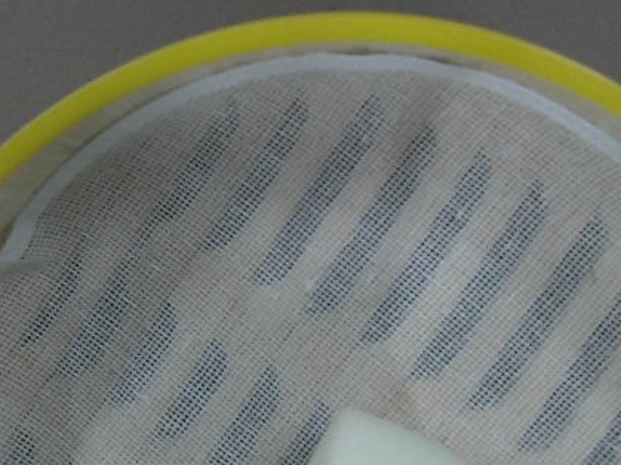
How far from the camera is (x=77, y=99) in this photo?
0.463 ft

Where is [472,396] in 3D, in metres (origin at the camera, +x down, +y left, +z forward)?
(0.041, -0.040, 0.172)

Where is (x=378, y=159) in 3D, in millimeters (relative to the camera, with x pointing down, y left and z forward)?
(-18, -17, 173)

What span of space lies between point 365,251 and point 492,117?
0.045m

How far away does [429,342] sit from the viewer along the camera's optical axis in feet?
0.569

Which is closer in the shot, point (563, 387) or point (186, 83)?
point (186, 83)

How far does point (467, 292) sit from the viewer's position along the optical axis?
172 millimetres

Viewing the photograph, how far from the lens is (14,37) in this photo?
20.7cm

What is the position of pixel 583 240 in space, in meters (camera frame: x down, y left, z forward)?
(0.002, -0.067, 0.169)

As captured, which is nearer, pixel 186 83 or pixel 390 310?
pixel 186 83

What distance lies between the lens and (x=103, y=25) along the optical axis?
20.5 cm

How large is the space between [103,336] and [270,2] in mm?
106

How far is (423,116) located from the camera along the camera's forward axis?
0.548 ft

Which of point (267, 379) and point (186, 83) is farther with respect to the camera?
point (267, 379)

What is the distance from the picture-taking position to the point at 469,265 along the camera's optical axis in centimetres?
17.2

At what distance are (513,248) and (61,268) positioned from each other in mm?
115

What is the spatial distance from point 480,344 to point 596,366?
0.028 meters

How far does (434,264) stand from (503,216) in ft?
0.067

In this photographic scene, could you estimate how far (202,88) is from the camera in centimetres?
15.5

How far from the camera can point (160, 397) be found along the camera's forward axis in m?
0.178

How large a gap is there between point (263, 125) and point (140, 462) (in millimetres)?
93
